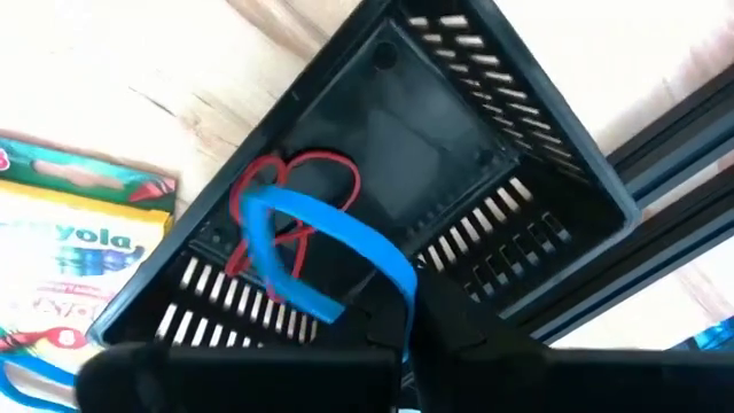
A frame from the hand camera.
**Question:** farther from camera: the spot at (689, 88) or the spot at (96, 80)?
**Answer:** My answer is the spot at (689, 88).

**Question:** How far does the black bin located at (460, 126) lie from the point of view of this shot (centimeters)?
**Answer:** 15.4 cm or so.

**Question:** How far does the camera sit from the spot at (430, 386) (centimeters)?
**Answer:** Looks like 7.5 cm.

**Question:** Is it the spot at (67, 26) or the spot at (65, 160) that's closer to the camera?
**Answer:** It looks like the spot at (67, 26) is nearer.

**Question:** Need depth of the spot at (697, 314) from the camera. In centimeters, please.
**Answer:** The depth is 25.3 cm.

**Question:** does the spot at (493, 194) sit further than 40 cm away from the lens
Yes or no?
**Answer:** no

